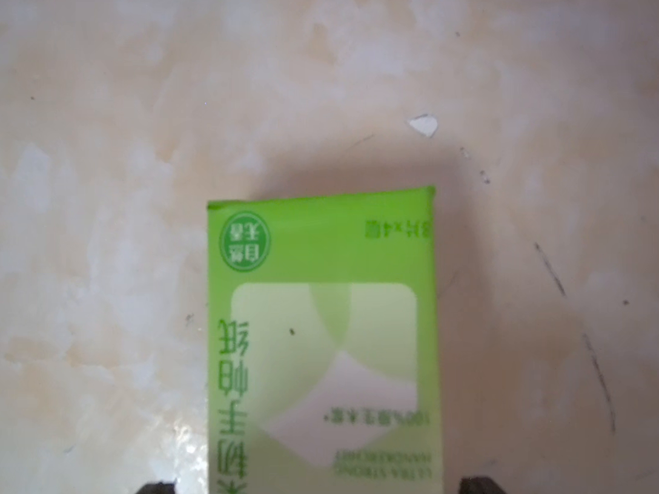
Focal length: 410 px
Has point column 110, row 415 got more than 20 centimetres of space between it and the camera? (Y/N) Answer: N.
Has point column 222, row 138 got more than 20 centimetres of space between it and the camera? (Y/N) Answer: N.
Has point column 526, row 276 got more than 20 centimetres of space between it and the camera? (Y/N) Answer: N.
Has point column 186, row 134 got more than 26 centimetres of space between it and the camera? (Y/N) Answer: N.
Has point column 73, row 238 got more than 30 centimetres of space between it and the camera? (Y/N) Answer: N.
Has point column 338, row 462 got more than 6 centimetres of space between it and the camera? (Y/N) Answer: Y.
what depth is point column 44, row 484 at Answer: Approximately 11.9 centimetres.
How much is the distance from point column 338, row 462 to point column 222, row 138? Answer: Approximately 8.9 centimetres.
